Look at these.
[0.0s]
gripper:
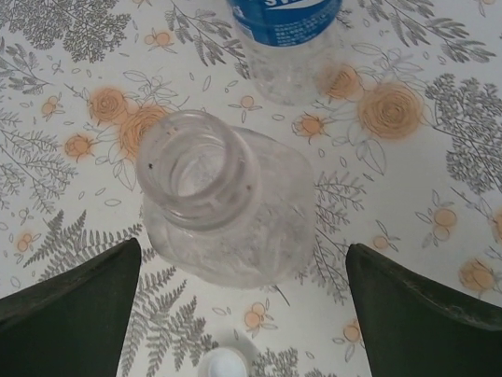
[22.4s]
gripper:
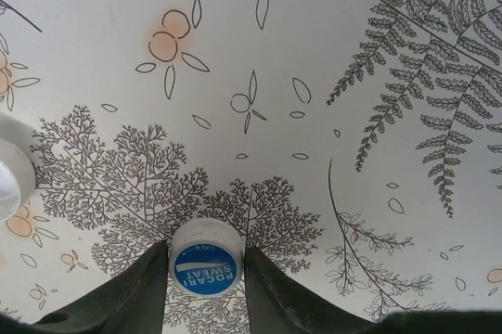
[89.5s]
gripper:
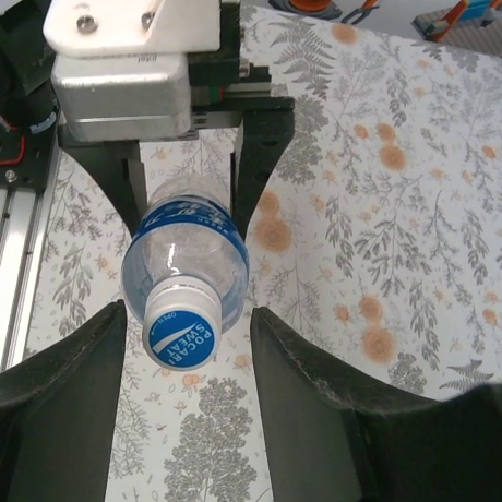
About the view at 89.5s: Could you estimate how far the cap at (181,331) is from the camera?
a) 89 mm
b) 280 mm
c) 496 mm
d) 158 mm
d) 158 mm

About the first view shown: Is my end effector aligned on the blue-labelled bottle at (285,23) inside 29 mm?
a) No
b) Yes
a) No

